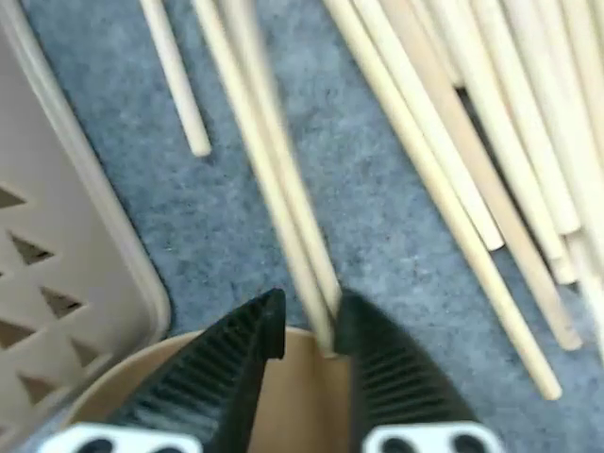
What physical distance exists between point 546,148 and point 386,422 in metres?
0.072

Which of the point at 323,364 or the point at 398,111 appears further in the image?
the point at 323,364

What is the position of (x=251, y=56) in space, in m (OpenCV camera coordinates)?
(-0.018, -0.049, 0.122)

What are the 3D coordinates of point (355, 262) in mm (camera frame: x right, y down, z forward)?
(13, 11, 129)

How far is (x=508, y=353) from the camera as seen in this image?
0.124m

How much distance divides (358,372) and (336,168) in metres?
0.057

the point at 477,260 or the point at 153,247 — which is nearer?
the point at 477,260

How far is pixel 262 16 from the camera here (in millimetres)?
118

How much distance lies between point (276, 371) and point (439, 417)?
76 mm

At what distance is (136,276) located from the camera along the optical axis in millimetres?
143

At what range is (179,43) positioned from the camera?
0.126 metres

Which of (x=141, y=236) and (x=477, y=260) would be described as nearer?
(x=477, y=260)

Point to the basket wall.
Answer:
(65,237)

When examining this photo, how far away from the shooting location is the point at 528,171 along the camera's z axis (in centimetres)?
10.3

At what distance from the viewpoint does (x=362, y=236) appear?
0.126 metres

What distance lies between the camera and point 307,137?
123mm

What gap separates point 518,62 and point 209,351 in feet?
0.323

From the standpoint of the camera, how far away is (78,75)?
0.138 m
